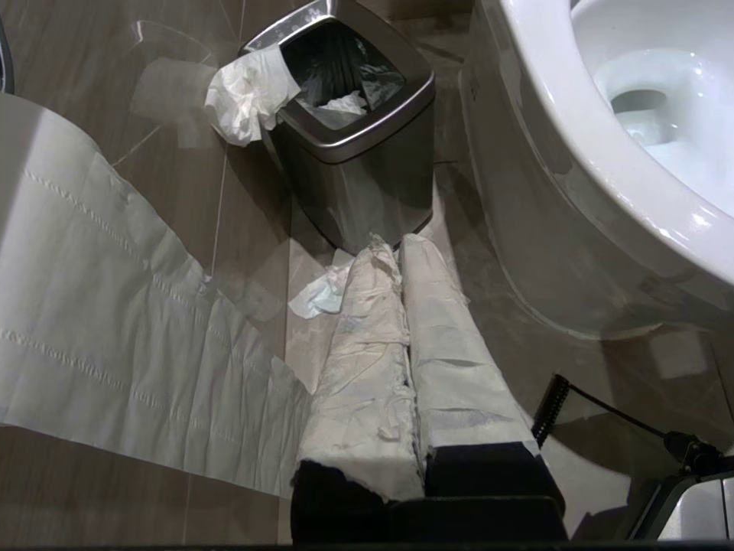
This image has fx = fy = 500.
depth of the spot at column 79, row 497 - 290 millimeters
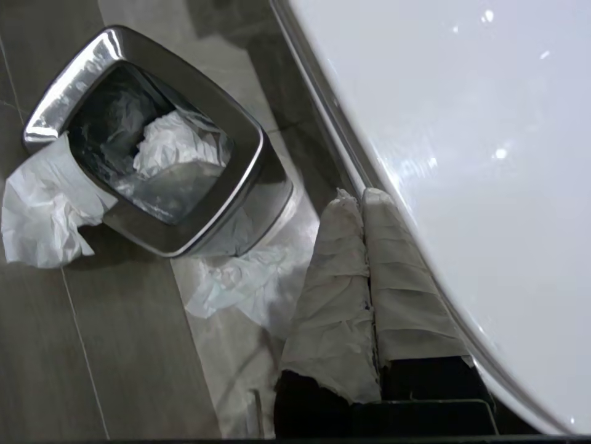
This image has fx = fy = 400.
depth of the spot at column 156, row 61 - 423 millimeters
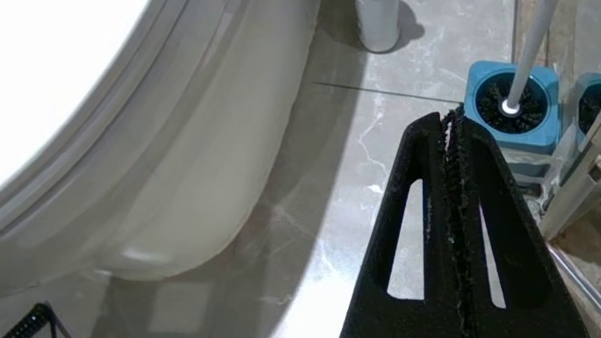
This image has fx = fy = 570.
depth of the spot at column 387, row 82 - 799 millimeters
